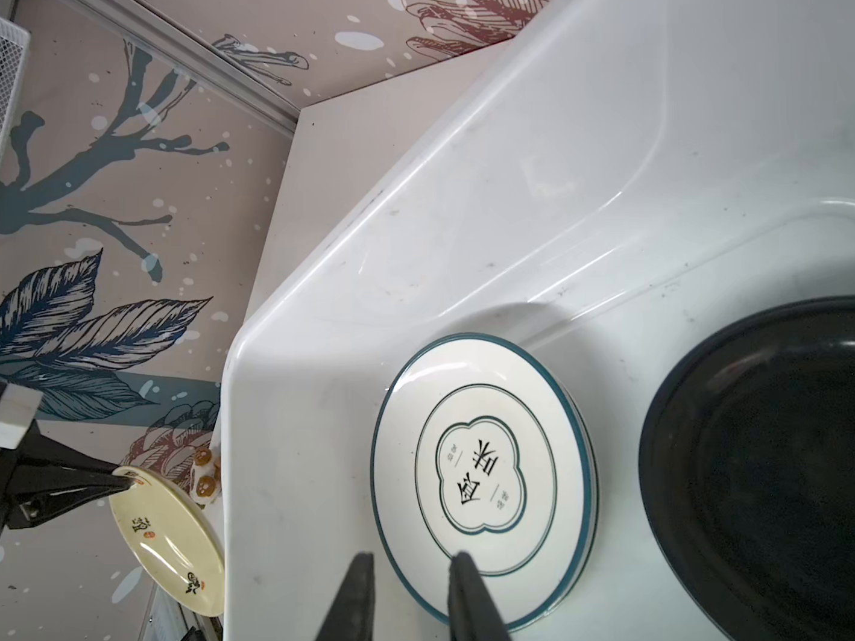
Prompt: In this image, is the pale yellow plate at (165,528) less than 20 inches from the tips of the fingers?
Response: yes

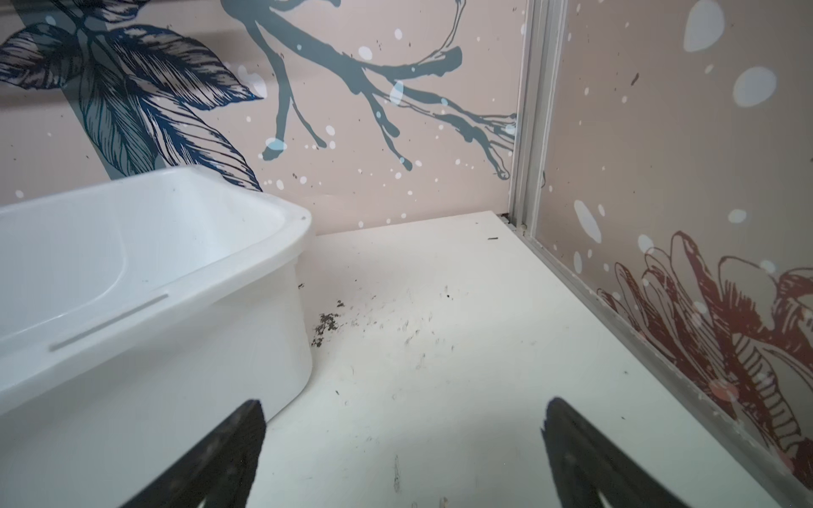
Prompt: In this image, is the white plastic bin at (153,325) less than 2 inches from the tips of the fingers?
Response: no

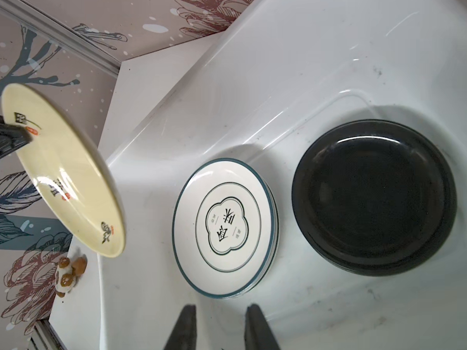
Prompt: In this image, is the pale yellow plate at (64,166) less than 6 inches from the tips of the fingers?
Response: no

